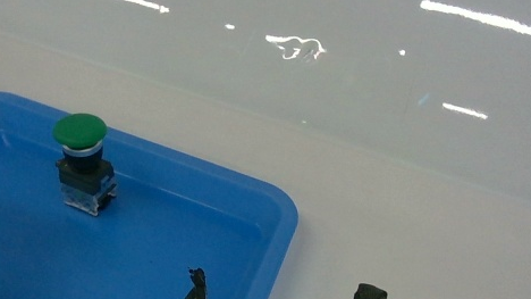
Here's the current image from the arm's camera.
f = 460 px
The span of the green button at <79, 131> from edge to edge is 3.7 cm.
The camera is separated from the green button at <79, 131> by 32.5 cm.
